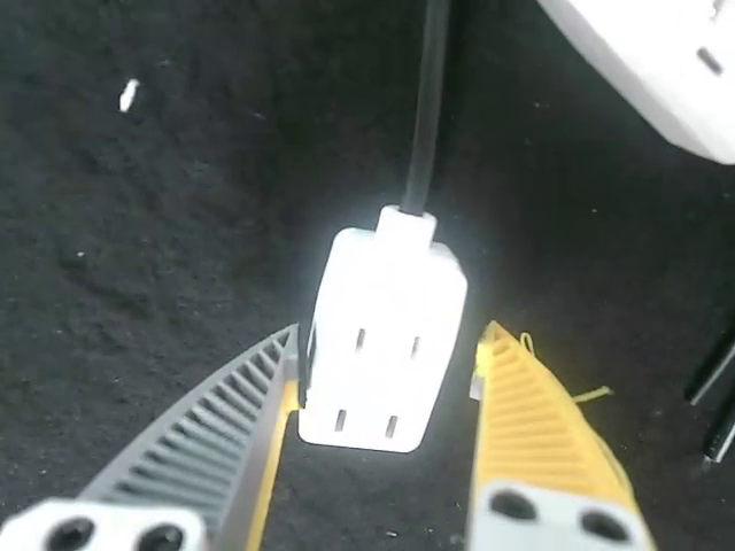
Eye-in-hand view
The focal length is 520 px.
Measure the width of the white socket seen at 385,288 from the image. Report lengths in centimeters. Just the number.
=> 3.1
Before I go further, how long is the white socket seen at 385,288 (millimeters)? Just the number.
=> 55
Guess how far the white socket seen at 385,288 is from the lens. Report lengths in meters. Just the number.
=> 0.109
